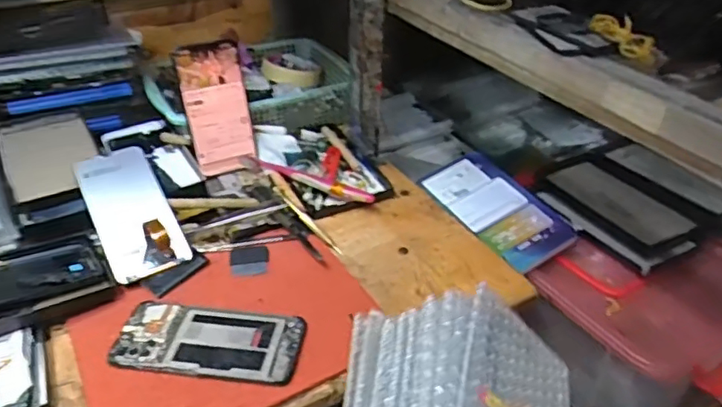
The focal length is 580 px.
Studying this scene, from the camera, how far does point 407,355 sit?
0.345m

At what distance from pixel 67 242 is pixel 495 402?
1.526 ft

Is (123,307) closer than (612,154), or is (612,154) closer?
(123,307)

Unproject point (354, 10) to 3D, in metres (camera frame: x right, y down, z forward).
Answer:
(-0.007, -0.211, 0.635)

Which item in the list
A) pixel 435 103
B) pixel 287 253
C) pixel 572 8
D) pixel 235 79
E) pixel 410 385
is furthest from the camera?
pixel 435 103

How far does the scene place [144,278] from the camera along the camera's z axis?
55.3 centimetres

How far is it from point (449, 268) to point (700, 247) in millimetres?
277

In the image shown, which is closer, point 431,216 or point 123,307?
point 123,307

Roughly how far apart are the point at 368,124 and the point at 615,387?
0.398 m

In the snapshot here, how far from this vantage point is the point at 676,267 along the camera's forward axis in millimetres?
611

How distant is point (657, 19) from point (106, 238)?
0.522 meters

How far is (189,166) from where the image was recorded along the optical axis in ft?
2.273

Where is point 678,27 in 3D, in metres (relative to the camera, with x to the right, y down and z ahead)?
(0.239, -0.132, 0.435)

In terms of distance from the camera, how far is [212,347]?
0.495 meters

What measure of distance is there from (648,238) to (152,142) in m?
0.589

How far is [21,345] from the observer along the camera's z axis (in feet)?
1.591

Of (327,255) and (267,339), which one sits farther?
(327,255)

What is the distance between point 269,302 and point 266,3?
1.517 ft

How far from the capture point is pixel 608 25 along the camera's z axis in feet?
1.485

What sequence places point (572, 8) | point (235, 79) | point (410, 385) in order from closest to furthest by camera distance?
1. point (410, 385)
2. point (572, 8)
3. point (235, 79)

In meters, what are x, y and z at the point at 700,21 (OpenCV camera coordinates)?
(0.244, -0.131, 0.416)

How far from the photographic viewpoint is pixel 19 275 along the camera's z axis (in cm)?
54.1

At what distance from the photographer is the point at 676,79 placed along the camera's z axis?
1.447 feet
